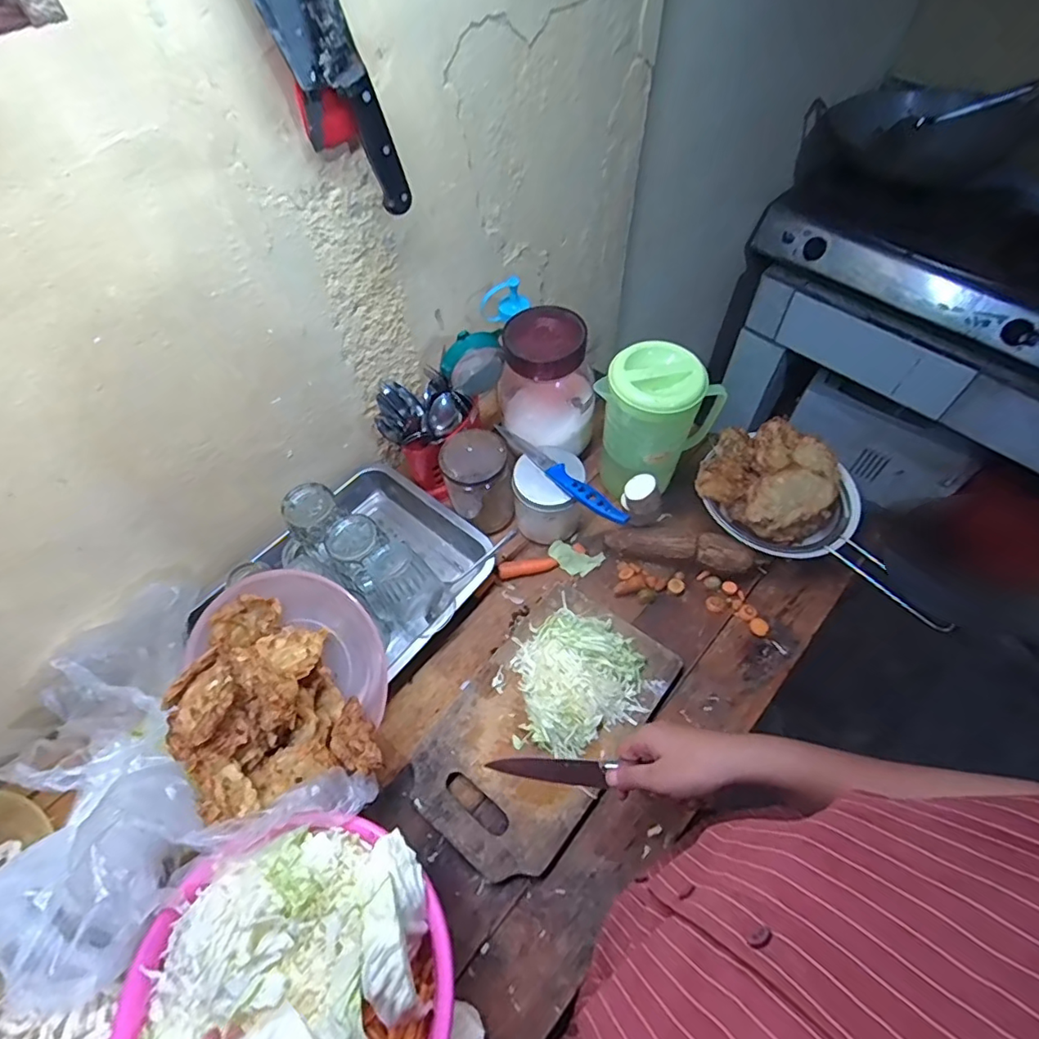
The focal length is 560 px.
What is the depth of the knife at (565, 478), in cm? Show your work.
Edge pixels: (495, 426), (623, 524)
Actual span across the line of sight ≈ 19.7 cm
Span in pixels = √((623 − 495)² + (524 − 426)²) = 161 px
Depth = focal length × actual span / span in pixels = 560 × 19.7 / 161 = 68.5 cm
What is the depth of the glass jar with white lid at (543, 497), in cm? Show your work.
Edge pixels: (548, 447), (548, 545)
Actual span across the line of sight ≈ 12.7 cm
Span in pixels = 545 − 447 = 98 px
Depth = focal length × actual span / span in pixels = 560 × 12.7 / 98 = 72.6 cm
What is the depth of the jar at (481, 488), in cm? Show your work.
Edge pixels: (464, 429), (495, 534)
Actual span across the line of sight ≈ 14.2 cm
Span in pixels = √((495 − 464)² + (534 − 429)²) = 109 px
Depth = focal length × actual span / span in pixels = 560 × 14.2 / 109 = 73.0 cm
